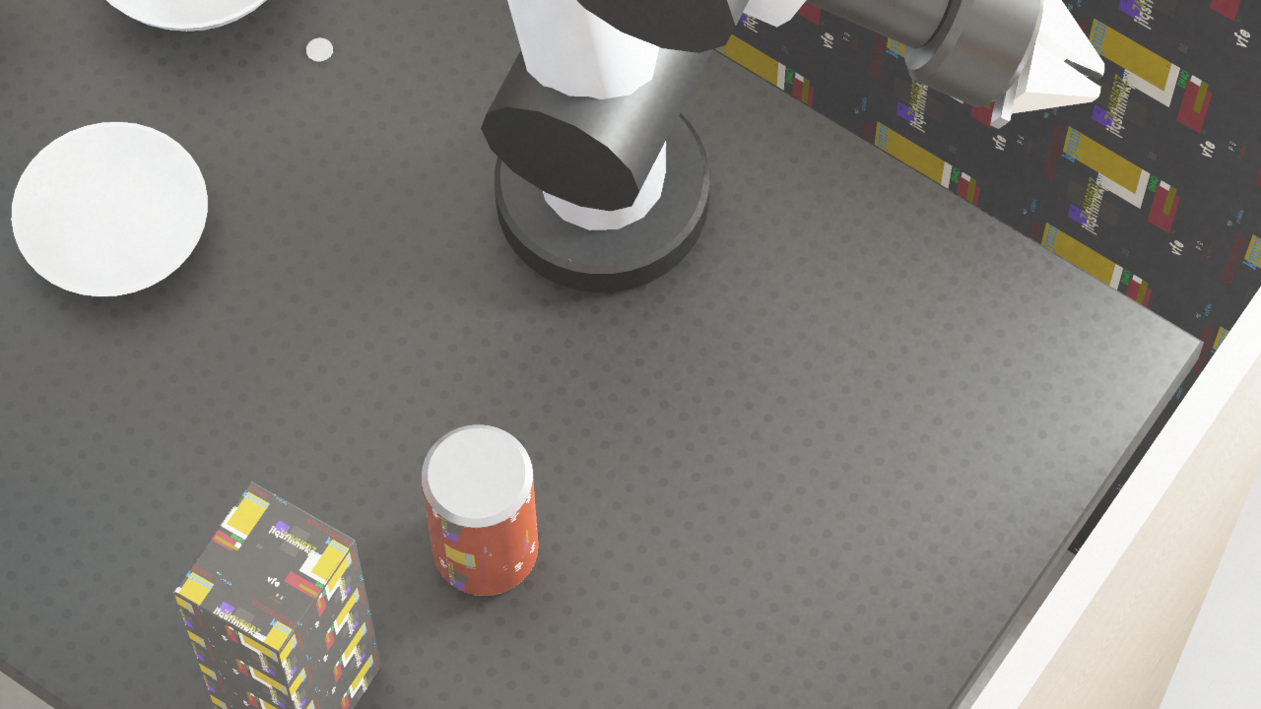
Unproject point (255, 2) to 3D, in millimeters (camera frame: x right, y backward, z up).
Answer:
(-246, -2258, 231)

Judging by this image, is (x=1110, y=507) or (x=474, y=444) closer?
(x=1110, y=507)

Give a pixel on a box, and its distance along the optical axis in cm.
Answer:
[279,611], 190.5 cm

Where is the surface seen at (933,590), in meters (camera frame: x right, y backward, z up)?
(0.188, -2.134, -0.146)

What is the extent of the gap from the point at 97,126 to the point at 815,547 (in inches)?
21.39

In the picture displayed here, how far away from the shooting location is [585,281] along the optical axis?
7.228 ft

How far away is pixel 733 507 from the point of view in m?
2.158

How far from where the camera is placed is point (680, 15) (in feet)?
5.792

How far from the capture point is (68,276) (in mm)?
2213

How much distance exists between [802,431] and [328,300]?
1.041 ft

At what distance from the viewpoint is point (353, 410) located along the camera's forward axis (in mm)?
2187

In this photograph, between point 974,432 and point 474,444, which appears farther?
point 974,432

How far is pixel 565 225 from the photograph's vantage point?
220.2cm

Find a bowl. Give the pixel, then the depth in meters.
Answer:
(109, 209), 2.243 meters

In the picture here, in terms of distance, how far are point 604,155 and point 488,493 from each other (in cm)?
21.4

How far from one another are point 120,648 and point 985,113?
0.782 m

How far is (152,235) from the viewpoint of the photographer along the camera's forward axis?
7.331 feet

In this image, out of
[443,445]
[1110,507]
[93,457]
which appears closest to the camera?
[1110,507]

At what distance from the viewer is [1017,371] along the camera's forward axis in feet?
7.204
